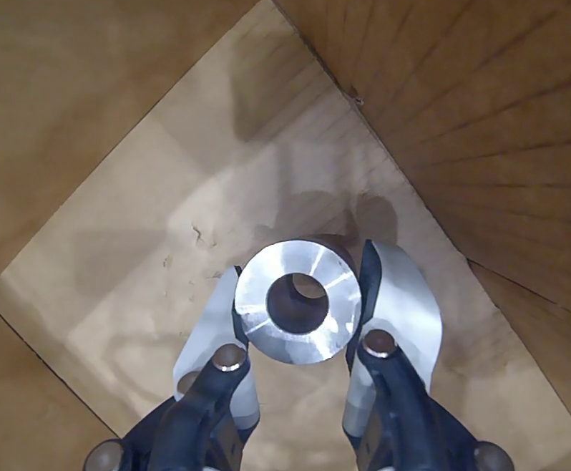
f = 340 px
If you stretched a string from the bare box floor at (139, 247) straight to the hollow metal cylinder at (298, 333), how long would it be?
Options: 4.5 in | 1.0 in | 2.1 in
4.5 in
If you stretched a string from the surface at (110, 208) straight to the surface at (24, 23), how long would it be?
Options: 4.2 in | 2.1 in
4.2 in
If you stretched a string from the surface at (98, 38) straight to the surface at (76, 165), how long would it be?
Options: 2.8 in | 1.5 in | 5.4 in
2.8 in
If you stretched a string from the surface at (2, 303) straight to the surface at (220, 67), how long would it be?
Options: 11.3 in | 6.9 in
6.9 in
Quick one: depth of the bare box floor at (139, 247)?
Options: 2.4 in | 7.2 in | 4.2 in | 1.4 in
7.2 in
How far into the scene is the hollow metal cylinder at (298, 333), counting from the camera?
Options: 4.0 in | 2.1 in
4.0 in
what is distance of the surface at (76, 165) to the camera
Options: 11.5 in | 6.3 in
6.3 in
